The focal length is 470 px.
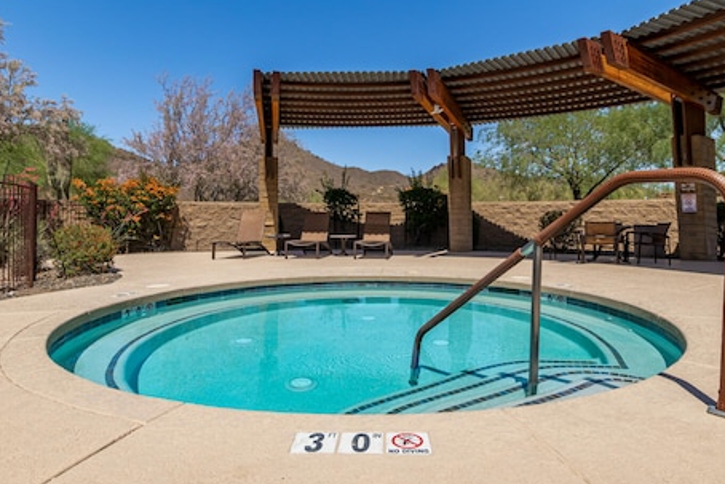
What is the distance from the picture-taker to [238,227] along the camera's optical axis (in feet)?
42.5

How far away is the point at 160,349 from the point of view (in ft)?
15.9

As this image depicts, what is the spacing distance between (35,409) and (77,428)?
0.40m

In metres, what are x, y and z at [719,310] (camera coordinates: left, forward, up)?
(-3.47, 4.49, -0.66)

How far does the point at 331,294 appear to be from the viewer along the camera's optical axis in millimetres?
7329

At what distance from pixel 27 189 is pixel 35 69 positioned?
1022cm

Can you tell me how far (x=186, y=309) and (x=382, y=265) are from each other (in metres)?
3.81

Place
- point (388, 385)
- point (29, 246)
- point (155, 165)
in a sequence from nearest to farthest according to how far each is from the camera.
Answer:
point (388, 385)
point (29, 246)
point (155, 165)

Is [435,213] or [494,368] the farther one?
[435,213]

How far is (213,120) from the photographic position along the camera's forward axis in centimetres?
2196

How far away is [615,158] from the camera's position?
18.4 m

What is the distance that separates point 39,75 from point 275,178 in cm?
854

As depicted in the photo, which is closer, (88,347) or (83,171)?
(88,347)

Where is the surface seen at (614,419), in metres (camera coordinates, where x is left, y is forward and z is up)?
(-1.19, 2.24, -0.83)

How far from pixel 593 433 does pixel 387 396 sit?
172cm

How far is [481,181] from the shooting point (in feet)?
81.0

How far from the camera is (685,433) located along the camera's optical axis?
2.08 meters

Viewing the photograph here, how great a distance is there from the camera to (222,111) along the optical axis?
22.2 m

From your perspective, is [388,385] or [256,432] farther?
[388,385]

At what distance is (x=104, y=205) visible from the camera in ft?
38.1

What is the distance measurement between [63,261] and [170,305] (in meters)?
2.63

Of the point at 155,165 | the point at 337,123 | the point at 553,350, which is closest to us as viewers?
the point at 553,350

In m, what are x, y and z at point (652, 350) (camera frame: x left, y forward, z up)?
(-2.63, 4.24, -0.97)
